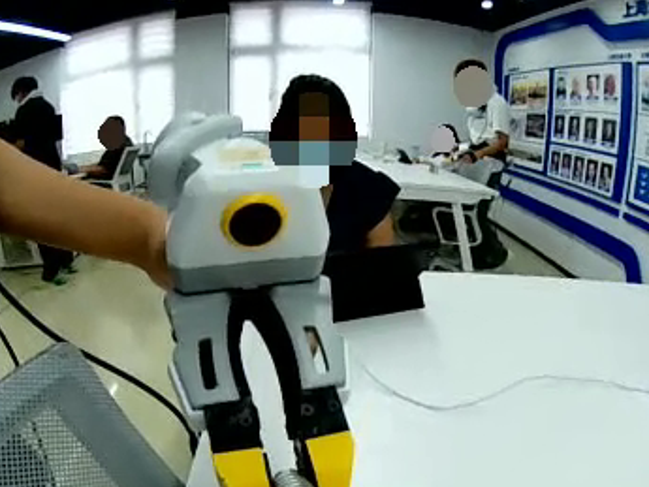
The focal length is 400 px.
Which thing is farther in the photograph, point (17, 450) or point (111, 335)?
point (111, 335)

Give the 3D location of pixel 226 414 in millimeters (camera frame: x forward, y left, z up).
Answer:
(155, 42, -73)

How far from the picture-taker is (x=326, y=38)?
4187mm

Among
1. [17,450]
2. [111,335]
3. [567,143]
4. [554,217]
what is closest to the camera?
[17,450]

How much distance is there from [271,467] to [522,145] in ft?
14.124

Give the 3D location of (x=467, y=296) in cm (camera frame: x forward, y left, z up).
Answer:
(69.4, -26.4, -9.0)

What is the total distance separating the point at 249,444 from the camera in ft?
0.480

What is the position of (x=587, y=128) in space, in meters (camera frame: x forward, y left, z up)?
(2.632, -2.118, 1.036)

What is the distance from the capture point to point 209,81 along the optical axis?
4.245 m

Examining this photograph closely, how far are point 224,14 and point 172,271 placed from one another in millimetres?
4874

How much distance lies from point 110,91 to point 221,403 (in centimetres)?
518.0

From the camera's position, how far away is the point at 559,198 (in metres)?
3.152

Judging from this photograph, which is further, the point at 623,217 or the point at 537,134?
the point at 537,134

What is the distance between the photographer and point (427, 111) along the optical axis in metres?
4.425

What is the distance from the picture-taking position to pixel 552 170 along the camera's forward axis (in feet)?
10.641

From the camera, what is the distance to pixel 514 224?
4041 mm

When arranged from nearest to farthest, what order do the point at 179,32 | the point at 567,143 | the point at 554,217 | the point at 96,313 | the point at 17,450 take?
the point at 17,450
the point at 96,313
the point at 567,143
the point at 554,217
the point at 179,32

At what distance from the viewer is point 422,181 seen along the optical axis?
89.71 inches

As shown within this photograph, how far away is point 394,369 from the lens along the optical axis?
468 millimetres

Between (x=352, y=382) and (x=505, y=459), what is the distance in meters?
0.197

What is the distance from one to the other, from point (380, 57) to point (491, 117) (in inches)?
88.93

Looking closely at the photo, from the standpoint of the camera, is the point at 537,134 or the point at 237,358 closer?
the point at 237,358

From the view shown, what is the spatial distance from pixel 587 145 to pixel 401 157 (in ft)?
5.360
